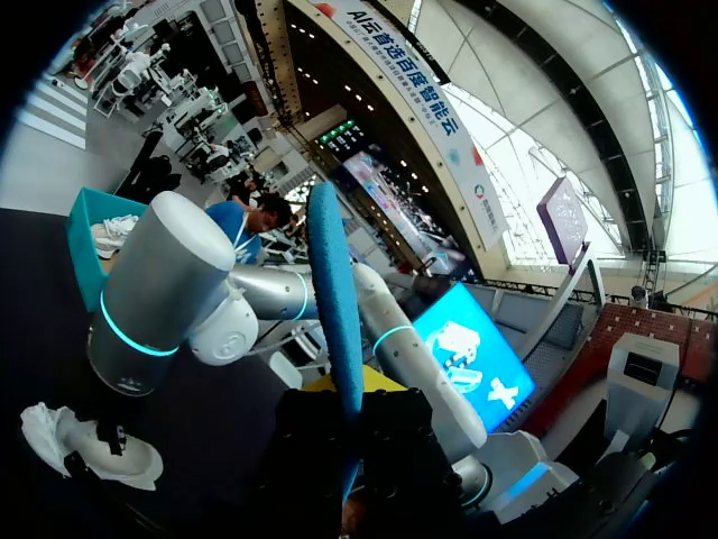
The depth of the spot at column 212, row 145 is 391.1 centimeters.
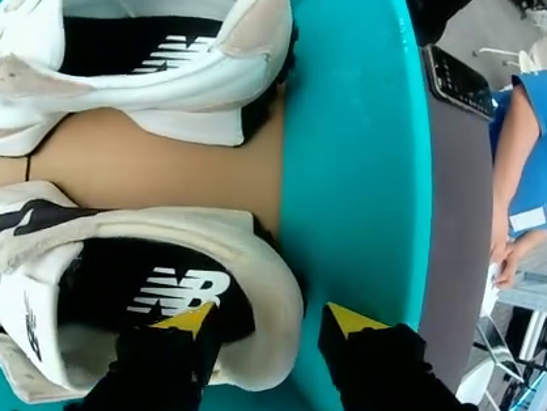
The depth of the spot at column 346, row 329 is 8.4 centimeters.
